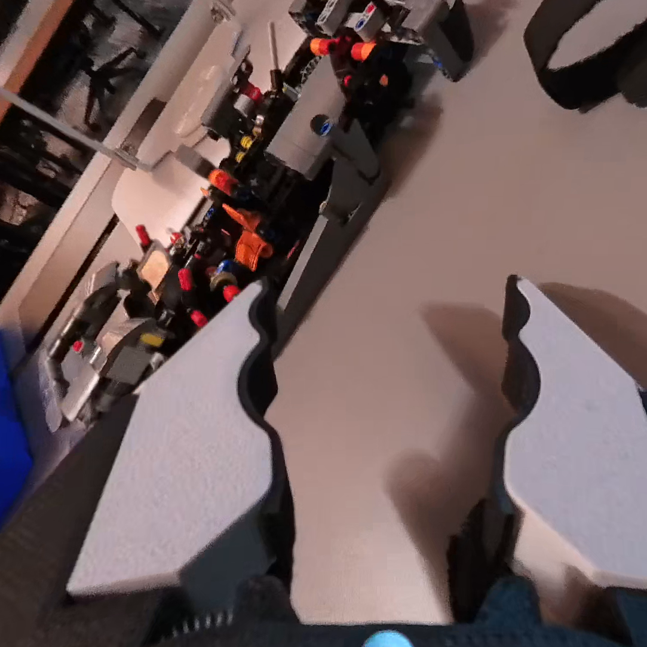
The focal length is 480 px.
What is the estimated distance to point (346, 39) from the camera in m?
0.249

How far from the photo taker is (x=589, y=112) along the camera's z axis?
0.520 feet

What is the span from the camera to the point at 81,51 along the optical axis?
11.099 ft

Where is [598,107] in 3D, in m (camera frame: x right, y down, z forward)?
(0.097, -0.076, 0.156)

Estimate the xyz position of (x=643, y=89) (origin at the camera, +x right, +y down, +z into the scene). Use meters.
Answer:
(0.103, -0.075, 0.141)

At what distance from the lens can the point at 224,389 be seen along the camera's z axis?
3.70 inches

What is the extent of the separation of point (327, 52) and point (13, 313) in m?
0.455

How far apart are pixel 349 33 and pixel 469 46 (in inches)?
2.79

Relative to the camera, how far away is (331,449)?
18.5 cm

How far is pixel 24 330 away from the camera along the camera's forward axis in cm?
49.9

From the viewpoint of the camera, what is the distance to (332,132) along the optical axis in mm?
192

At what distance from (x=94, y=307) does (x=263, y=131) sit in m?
0.121

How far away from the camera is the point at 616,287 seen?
13.0 cm

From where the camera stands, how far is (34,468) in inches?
14.33

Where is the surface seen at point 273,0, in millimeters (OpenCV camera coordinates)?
(-33, -246, 379)
